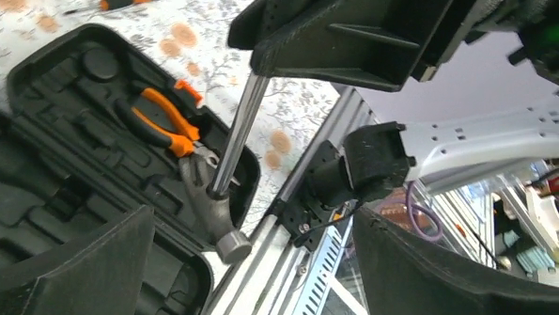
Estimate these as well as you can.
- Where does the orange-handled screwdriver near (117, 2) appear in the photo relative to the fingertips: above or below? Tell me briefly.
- The orange-handled screwdriver near (117, 2) appears above the fingertips in the photo.
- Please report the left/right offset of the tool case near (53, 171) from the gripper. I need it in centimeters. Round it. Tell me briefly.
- Just about 17cm to the left.
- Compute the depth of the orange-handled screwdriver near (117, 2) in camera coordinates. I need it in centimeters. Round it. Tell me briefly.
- It's roughly 44cm from the lens.
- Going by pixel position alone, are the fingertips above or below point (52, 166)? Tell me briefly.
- The fingertips appear below point (52, 166) in the photo.
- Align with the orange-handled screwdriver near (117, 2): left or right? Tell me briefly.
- I'm going with left.
